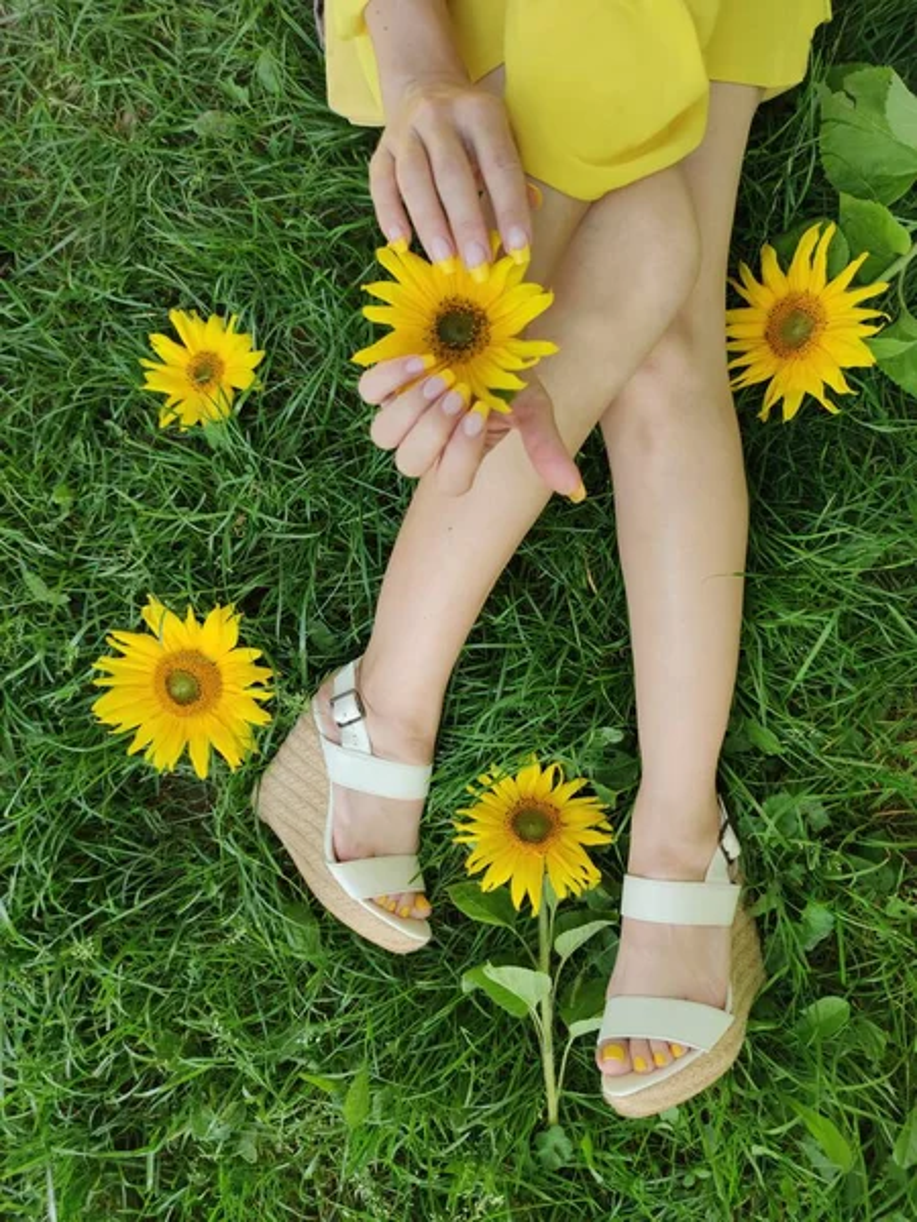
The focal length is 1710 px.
Q: Work out whether the wedge sandal at column 677, row 1013 or the sunflower at column 459, row 322 is the more distant one.
A: The wedge sandal.
Q: Before I do anything, I need to know how wide the wedge sandal at column 677, row 1013 is.
A: About 9.9 cm.
Q: Determine the physical width of the sunflower stem at column 547, row 1011.
A: About 0.9 cm.
Q: Estimate which is larger: the sunflower at column 459, row 322 or the sunflower stem at column 547, row 1011.
A: The sunflower stem.
